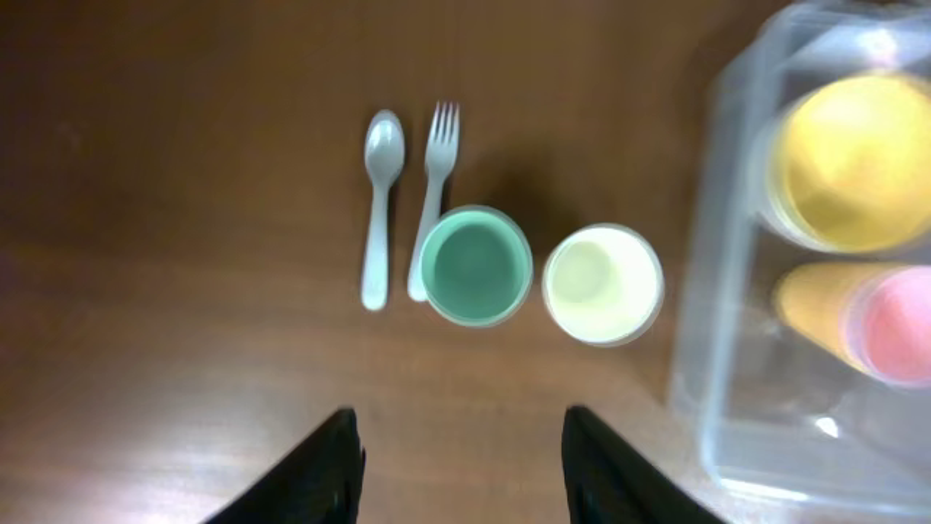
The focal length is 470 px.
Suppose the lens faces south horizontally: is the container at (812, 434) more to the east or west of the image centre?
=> west
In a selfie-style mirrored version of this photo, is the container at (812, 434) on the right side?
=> no
